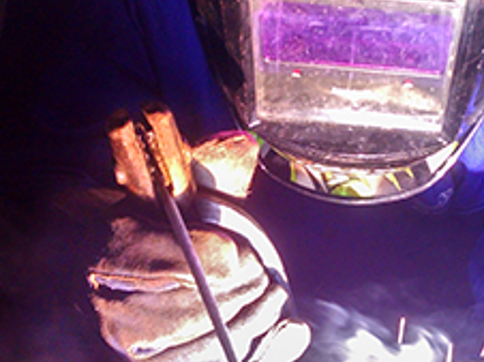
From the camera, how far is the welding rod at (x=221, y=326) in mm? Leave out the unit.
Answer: 490
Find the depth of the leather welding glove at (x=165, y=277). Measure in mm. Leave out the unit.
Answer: 514
